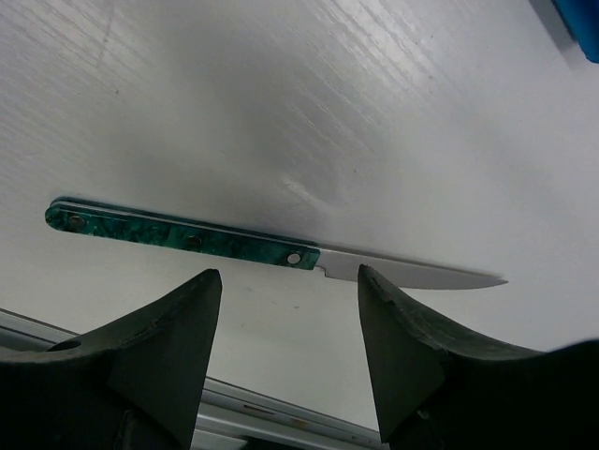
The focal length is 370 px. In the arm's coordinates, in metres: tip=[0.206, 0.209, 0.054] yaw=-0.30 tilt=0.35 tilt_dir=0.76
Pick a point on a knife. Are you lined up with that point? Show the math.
Knife: at (243, 246)
Going straight down, the gripper lands at: (279, 235)
Offset right in the picture ≈ -0.017 m
Offset up in the picture ≈ -0.002 m
Picture right, in the arm's axes = (cos(yaw), sin(yaw)) = (cos(-0.30), sin(-0.30)) = (0.955, -0.296)
Picture up, in the arm's axes = (-sin(yaw), cos(yaw)) = (0.296, 0.955)
Move = offset right × picture right + offset up × picture up = -0.017 × (0.955, -0.296) + (-0.002) × (0.296, 0.955) = (-0.017, 0.003) m
New position = tip + move = (0.206, 0.209) + (-0.017, 0.003) = (0.189, 0.212) m
Length of the move = √((-0.017)² + 0.003²) = 0.017 m
Lined up (within 0.02 m)? 0.017 < 0.02, so yes
